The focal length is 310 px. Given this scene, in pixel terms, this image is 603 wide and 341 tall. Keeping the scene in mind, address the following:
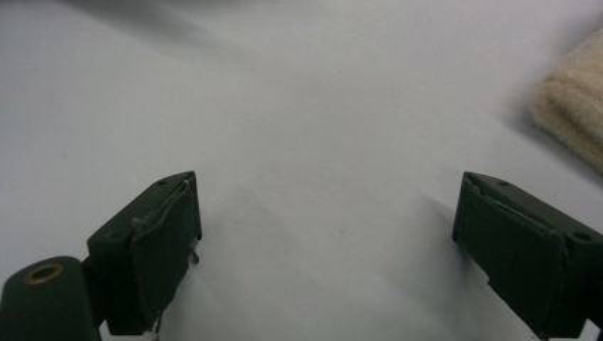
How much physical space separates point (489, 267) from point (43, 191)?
149mm

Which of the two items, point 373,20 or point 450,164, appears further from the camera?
point 373,20

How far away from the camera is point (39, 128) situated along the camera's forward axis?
0.127 metres

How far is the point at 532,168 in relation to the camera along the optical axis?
0.120 metres

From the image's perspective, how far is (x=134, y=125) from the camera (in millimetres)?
128

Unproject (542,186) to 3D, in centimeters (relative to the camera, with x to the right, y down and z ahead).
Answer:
(9.2, 0.6, 11.7)

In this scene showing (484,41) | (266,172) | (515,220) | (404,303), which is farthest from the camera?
(484,41)

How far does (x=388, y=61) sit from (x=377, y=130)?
4.0 centimetres

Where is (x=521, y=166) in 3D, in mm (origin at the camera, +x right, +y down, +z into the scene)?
(87, -1, 121)

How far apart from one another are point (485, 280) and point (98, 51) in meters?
0.190

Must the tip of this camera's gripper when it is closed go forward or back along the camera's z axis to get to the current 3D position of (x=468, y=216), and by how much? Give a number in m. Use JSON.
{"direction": "back", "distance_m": 0.026}

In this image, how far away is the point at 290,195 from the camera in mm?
114

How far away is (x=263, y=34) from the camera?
0.153 metres

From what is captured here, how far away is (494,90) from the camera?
0.138 m

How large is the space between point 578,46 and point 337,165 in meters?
0.139

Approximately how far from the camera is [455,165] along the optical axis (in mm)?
121

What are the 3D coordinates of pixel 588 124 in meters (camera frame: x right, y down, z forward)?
(0.109, -0.017, 0.117)

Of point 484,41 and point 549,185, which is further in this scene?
point 484,41

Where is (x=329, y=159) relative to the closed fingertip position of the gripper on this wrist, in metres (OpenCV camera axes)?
(0.002, -0.011, 0.009)

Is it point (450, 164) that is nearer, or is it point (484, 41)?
point (450, 164)

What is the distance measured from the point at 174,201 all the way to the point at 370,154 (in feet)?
0.253

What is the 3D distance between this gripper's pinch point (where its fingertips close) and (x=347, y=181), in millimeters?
10

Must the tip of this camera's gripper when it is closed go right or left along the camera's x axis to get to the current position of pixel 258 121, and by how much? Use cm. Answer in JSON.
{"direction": "left", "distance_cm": 2.7}

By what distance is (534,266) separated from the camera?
0.209 ft

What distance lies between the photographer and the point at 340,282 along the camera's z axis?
0.331ft

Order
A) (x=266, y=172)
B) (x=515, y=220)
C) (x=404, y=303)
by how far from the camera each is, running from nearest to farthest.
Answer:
(x=515, y=220) < (x=404, y=303) < (x=266, y=172)

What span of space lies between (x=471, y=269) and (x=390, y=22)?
0.123 m
